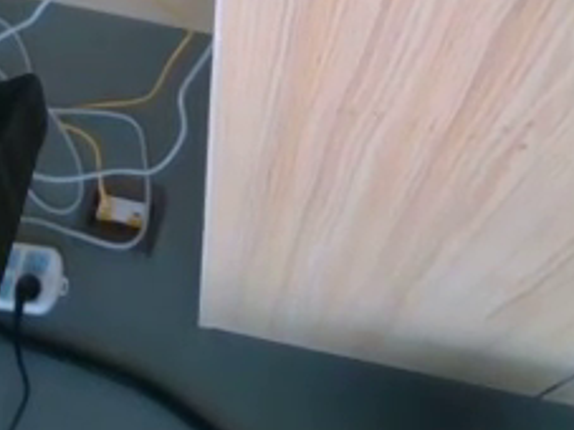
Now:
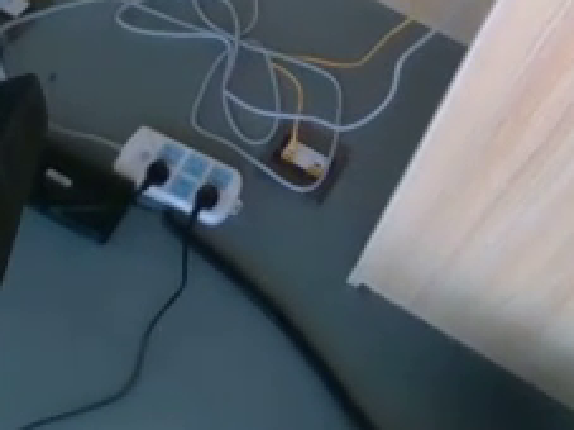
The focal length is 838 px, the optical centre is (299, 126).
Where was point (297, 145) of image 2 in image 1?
[110, 200]
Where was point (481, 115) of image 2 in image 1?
[248, 165]
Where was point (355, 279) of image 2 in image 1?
[204, 324]
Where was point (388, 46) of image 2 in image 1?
[175, 69]
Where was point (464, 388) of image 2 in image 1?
[342, 395]
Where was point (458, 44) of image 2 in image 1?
hidden
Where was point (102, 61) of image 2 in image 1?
out of view
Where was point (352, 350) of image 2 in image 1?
[222, 395]
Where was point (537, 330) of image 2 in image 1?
[389, 327]
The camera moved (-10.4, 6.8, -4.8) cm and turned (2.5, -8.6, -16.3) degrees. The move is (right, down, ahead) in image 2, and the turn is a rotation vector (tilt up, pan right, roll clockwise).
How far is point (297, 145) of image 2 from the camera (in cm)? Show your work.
In image 1: (110, 200)
Lens distortion: small
Without the rotation = (110, 200) rotated by (-2.5, 8.6, 16.3) degrees = (219, 197)
Shift in x = 219 − 297 = -78 px
Pixels from centre = 219 − 299 = -80 px
Depth = (focal length × move right − pixels from centre × move ahead) ÷ shift = (838 × (-10.4) − (-80) × (-4.8)) ÷ (-78) = (-8715.2 − 384) ÷ (-78) = -9099.2 ÷ (-78) = 116.7 cm
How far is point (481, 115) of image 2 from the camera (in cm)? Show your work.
In image 1: (248, 165)
Lens distortion: small
Without the rotation = (248, 165) rotated by (-2.5, 8.6, 16.3) degrees = (358, 203)
Shift in x = 358 − 481 = -123 px
Pixels from centre = 358 − 299 = 59 px
Depth = (focal length × move right − pixels from centre × move ahead) ÷ shift = (838 × (-10.4) − 59 × (-4.8)) ÷ (-123) = (-8715.2 − (-283.2)) ÷ (-123) = -8432 ÷ (-123) = 68.6 cm
